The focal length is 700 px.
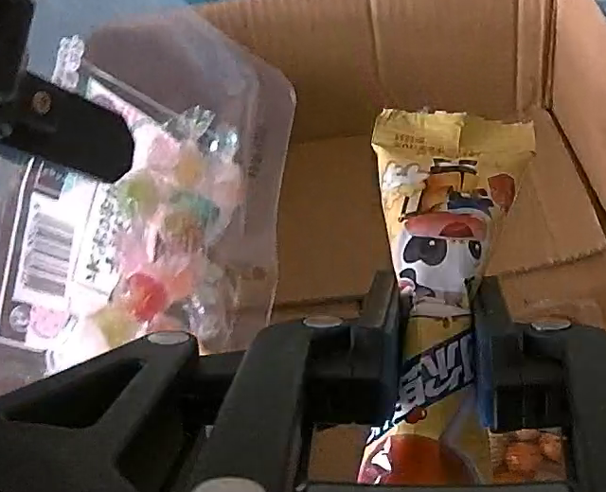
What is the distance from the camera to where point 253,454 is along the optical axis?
6.9 centimetres

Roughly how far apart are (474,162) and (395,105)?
0.292 meters

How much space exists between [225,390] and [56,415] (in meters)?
0.022

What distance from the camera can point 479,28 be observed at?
392 mm

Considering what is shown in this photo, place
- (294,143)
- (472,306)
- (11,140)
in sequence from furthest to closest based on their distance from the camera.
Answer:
(294,143) > (11,140) > (472,306)

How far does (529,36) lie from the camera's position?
39.1 centimetres

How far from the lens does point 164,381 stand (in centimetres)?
8.5

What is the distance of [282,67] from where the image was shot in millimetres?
416

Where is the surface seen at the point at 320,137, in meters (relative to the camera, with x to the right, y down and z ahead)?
(0.011, -0.069, 0.451)

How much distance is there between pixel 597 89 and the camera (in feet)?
1.098

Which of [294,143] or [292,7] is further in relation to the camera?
[294,143]

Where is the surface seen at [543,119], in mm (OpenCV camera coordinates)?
(150, -78, 418)

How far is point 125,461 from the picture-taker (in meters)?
0.070

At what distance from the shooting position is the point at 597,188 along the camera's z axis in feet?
1.180

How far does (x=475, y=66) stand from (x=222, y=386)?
0.362m

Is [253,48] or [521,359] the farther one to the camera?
[253,48]

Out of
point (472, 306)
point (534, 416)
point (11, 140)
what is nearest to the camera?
point (534, 416)

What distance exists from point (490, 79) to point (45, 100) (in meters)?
0.325

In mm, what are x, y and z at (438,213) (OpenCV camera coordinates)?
(27, -6, 139)

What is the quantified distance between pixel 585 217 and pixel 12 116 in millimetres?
299

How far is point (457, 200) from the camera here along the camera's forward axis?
0.140 meters

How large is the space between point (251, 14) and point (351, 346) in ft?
1.081

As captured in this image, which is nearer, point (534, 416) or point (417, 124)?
point (534, 416)
